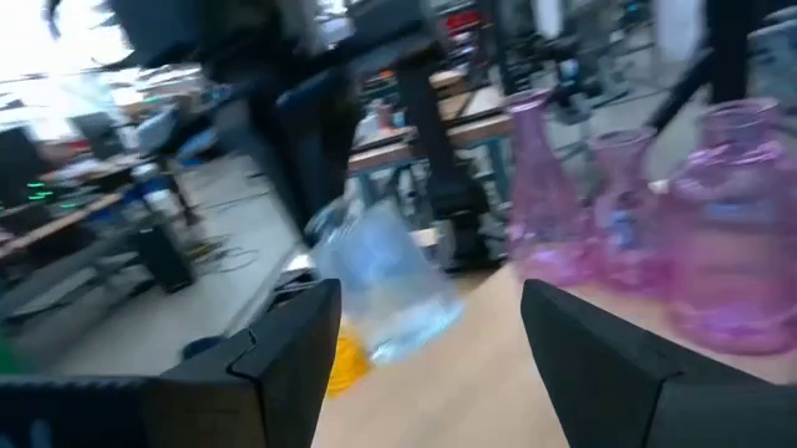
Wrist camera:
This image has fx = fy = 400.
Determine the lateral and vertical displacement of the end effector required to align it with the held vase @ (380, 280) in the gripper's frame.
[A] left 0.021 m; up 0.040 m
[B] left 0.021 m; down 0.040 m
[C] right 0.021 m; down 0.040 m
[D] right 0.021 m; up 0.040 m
B
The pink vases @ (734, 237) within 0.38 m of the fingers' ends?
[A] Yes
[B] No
A
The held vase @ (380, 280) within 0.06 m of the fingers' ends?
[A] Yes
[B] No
B
